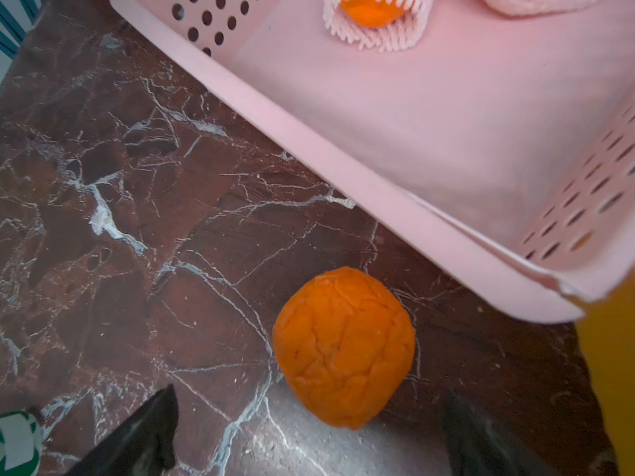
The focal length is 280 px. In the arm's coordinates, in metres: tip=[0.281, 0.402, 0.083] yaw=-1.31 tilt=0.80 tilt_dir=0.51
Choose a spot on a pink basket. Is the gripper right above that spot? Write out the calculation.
Pink basket: pixel (518, 142)
Going straight down, the gripper lands at: (315, 396)
Error right in the picture ≈ 0.110 m
Error up in the picture ≈ 0.123 m
Picture right, in the arm's axes = (cos(yaw), sin(yaw)) = (cos(-1.31), sin(-1.31)) = (0.258, -0.966)
Picture up, in the arm's axes = (-sin(yaw), cos(yaw)) = (0.966, 0.258)
Move = error right × picture right + error up × picture up = 0.110 × (0.258, -0.966) + 0.123 × (0.966, 0.258) = (0.147, -0.075) m
Goal = tip + move = (0.281, 0.402) + (0.147, -0.075) = (0.428, 0.327) m
Length of the move = √(0.147² + (-0.075)²) = 0.165 m
Lined up (within 0.02 m)? 0.165 ≥ 0.02, so no
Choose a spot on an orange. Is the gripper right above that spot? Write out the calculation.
Orange: pixel (342, 331)
Going straight down, the gripper lands at: (315, 396)
Error right in the picture ≈ 0.012 m
Error up in the picture ≈ 0.023 m
Picture right, in the arm's axes = (cos(yaw), sin(yaw)) = (cos(-1.31), sin(-1.31)) = (0.258, -0.966)
Picture up, in the arm's axes = (-sin(yaw), cos(yaw)) = (0.966, 0.258)
Move = error right × picture right + error up × picture up = 0.012 × (0.258, -0.966) + 0.023 × (0.966, 0.258) = (0.025, -0.006) m
Goal = tip + move = (0.281, 0.402) + (0.025, -0.006) = (0.306, 0.396) m
Length of the move = √(0.025² + (-0.006)²) = 0.026 m
Lined up (within 0.02 m)? 0.026 ≥ 0.02, so no
